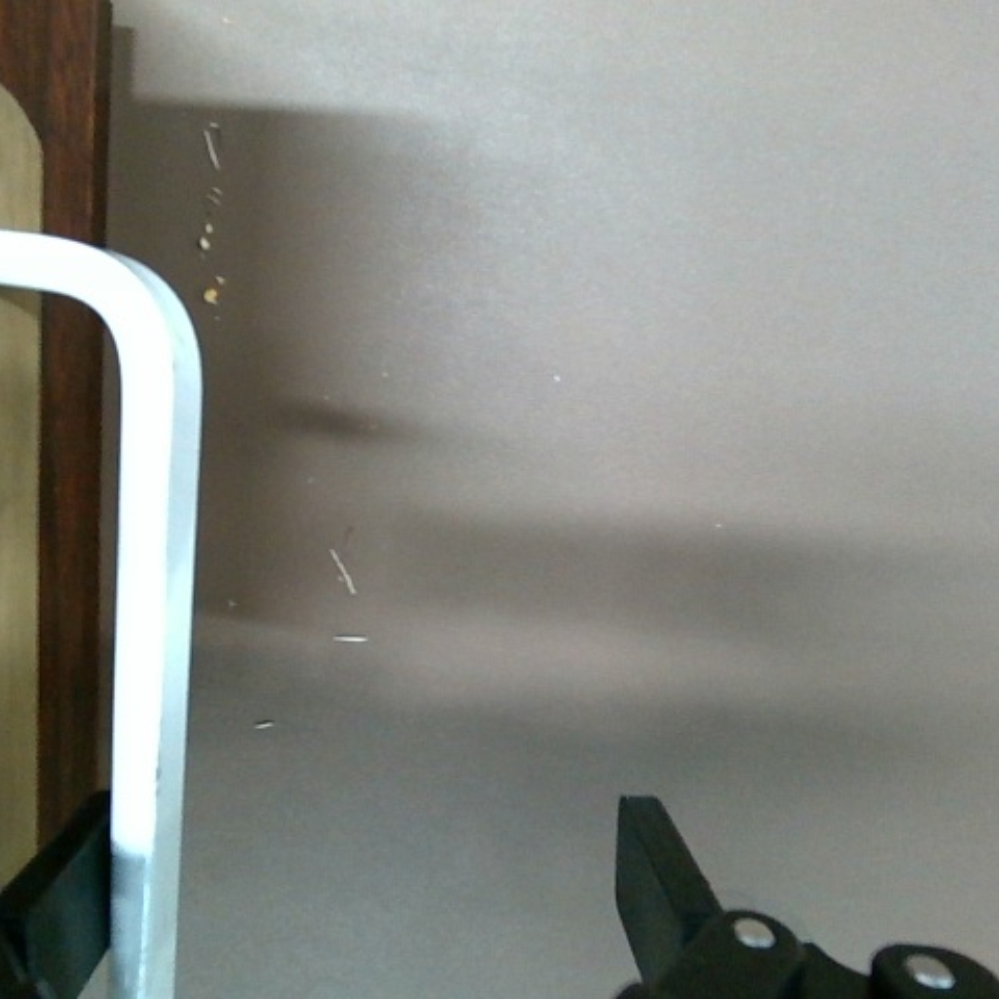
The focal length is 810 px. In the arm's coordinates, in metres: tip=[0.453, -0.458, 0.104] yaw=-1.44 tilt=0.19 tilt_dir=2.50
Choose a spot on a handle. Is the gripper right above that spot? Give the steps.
Handle: at (146, 317)
Spot straight below the gripper: (448, 616)
Gap right in the image ≈ -0.026 m
Gap up in the image ≈ 0.099 m
Image right, in the arm's axes = (cos(yaw), sin(yaw)) = (cos(-1.44), sin(-1.44)) = (0.130, -0.991)
Image up, in the arm's axes = (-sin(yaw), cos(yaw)) = (0.991, 0.130)
Move = gap right · image right + gap up · image up = -0.026 · (0.130, -0.991) + 0.099 · (0.991, 0.130) = (0.095, 0.039) m
Goal = tip + move = (0.453, -0.458) + (0.095, 0.039) = (0.548, -0.419) m
Distance to move = √(0.095² + 0.039²) = 0.103 m
Lined up (within 0.02 m)? 0.103 ≥ 0.02, so no
